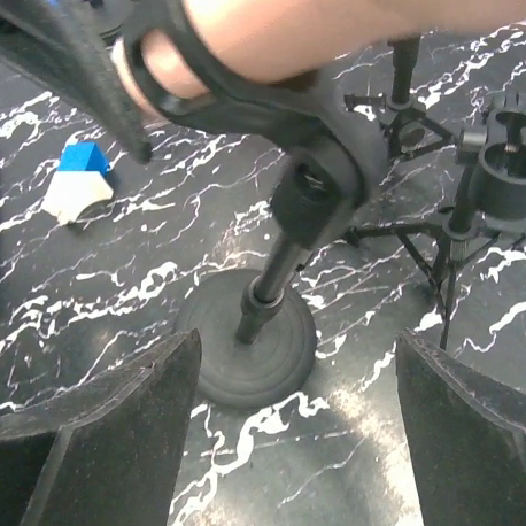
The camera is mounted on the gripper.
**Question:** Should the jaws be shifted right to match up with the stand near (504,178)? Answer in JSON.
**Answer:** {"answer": true}

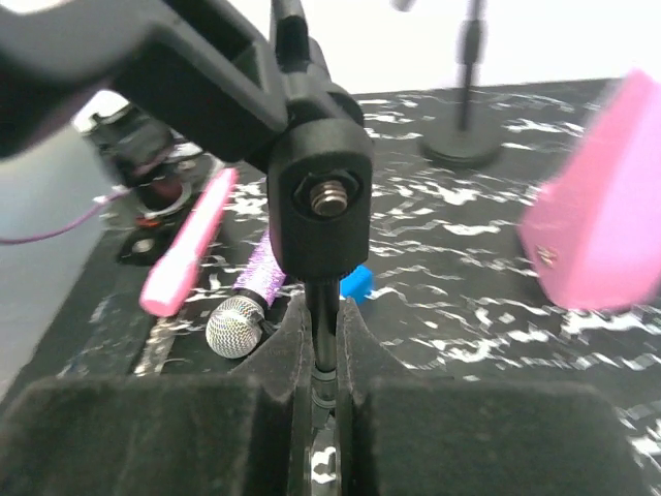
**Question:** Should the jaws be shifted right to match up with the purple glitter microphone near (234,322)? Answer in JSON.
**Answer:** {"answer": false}

